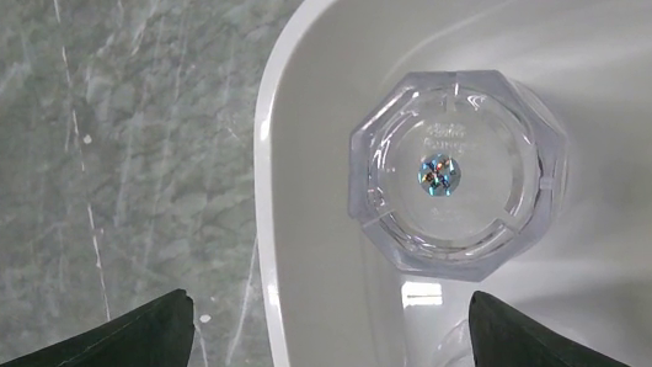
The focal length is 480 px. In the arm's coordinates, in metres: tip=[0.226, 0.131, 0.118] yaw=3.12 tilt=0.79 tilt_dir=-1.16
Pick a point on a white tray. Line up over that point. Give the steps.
White tray: at (618, 35)
Spot straight below the gripper: (421, 245)
Offset right in the image ≈ 0.080 m
Offset up in the image ≈ 0.094 m
Image right, in the arm's axes = (cos(yaw), sin(yaw)) = (cos(3.12), sin(3.12)) = (-1.000, 0.022)
Image up, in the arm's axes = (-sin(yaw), cos(yaw)) = (-0.022, -1.000)
Move = offset right * image right + offset up * image up = 0.080 * (-1.000, 0.022) + 0.094 * (-0.022, -1.000) = (-0.082, -0.092) m
Goal = tip + move = (0.226, 0.131) + (-0.082, -0.092) = (0.144, 0.039) m
Distance to move = sqrt((-0.082)^2 + (-0.092)^2) = 0.123 m
Lined up already (within 0.02 m)? 0.123 >= 0.02, so no
